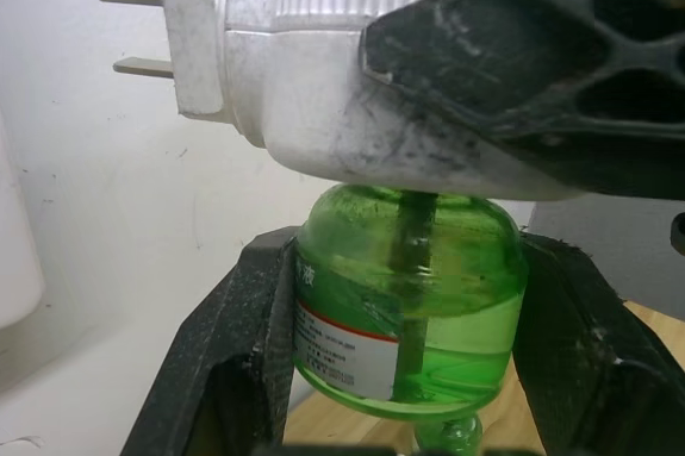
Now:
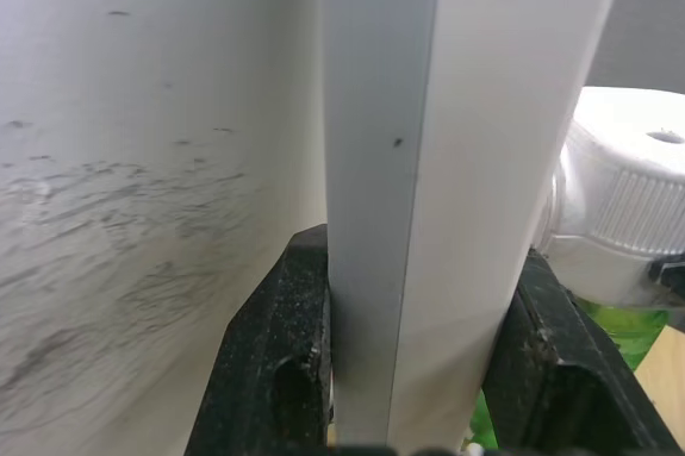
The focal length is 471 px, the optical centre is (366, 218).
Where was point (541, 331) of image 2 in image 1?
on the gripper
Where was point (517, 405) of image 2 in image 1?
on the gripper
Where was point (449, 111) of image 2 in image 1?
out of view
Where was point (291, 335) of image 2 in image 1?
on the gripper
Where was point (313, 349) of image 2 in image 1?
on the gripper
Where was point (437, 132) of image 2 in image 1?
out of view
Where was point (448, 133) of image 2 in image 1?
out of view
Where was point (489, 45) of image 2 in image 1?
out of view
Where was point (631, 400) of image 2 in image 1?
on the gripper
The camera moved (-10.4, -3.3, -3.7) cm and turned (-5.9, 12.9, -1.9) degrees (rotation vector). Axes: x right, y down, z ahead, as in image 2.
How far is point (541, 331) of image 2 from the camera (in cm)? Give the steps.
Same point in image 1: it moves with the camera, so can't triangulate
Estimated depth: about 6.3 cm
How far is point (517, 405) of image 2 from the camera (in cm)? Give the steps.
Same point in image 1: it moves with the camera, so can't triangulate
Estimated depth: about 6.7 cm
